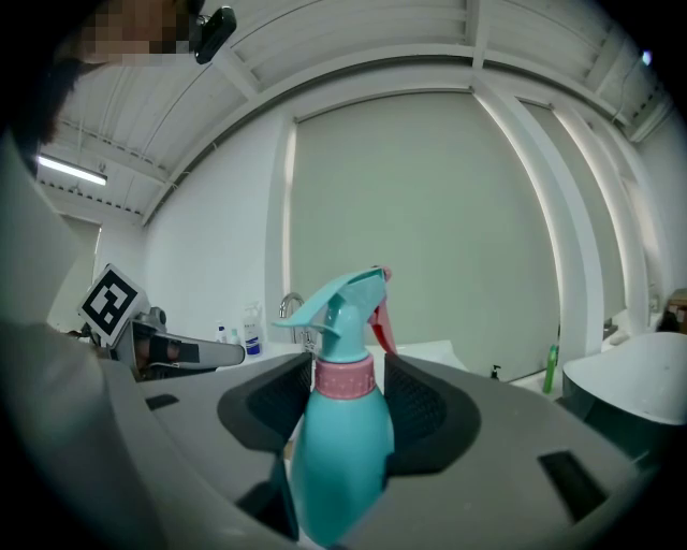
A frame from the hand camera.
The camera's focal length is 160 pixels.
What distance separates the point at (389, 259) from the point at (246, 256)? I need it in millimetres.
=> 760 millimetres
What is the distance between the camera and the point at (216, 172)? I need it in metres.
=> 1.115 metres
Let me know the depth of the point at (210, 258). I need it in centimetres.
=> 92.8 centimetres
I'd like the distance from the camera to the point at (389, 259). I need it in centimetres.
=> 78.4 centimetres
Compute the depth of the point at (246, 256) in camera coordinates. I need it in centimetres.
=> 80.4 centimetres
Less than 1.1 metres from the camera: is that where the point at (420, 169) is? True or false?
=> True
